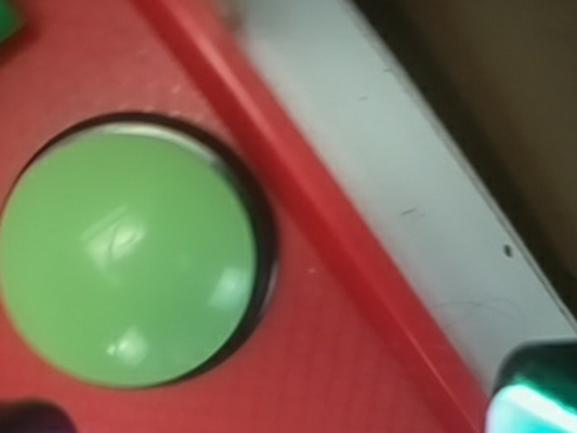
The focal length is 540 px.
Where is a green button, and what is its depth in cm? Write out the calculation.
Location: (128, 270)
Edges: (127, 124), (127, 386)
Span in the image = 386 − 124 = 262 px
Actual span ≈ 6.9 cm
Depth = focal length × actual span / span in the image = 540 × 6.9 / 262 = 14.2 cm
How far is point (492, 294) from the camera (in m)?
0.191
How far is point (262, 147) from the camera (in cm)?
16.2
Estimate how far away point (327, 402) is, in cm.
18.6
